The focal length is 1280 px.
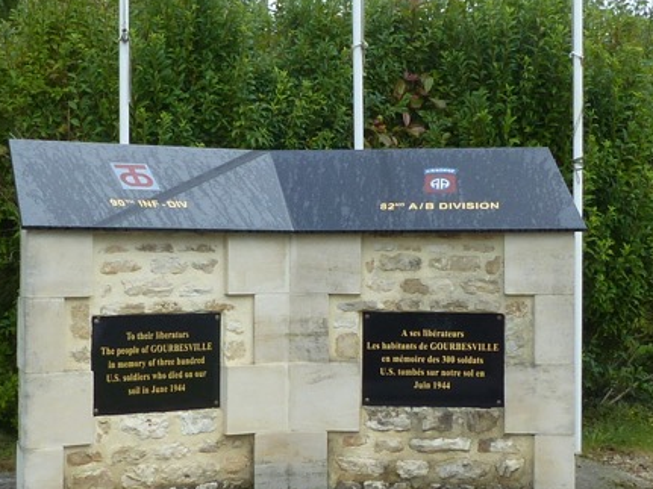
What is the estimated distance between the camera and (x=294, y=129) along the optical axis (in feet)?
32.9

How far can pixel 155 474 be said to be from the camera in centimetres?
745

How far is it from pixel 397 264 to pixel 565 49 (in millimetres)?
3153

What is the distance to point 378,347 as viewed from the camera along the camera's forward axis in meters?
7.75

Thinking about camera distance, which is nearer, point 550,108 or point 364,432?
point 364,432

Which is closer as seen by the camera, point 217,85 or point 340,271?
point 340,271

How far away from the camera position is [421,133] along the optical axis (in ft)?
33.5

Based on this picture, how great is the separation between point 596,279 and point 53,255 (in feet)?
15.7

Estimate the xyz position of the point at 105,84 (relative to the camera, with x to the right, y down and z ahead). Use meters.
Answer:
(-1.69, -1.23, 9.82)

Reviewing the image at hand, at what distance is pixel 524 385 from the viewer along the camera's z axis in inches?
300

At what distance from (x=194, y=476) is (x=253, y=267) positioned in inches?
50.4

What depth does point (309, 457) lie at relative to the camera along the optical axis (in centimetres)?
776

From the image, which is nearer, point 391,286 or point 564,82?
point 391,286

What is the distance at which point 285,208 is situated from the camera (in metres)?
7.86

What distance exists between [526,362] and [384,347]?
0.86 meters

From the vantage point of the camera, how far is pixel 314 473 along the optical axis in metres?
7.76

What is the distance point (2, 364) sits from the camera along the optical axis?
10659 mm

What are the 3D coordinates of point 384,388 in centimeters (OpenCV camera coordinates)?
(35, 87, 774)

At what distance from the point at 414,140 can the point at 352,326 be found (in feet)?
9.58

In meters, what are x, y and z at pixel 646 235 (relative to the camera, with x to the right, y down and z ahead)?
(2.55, -0.07, 10.15)

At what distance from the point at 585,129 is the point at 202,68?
3046 millimetres
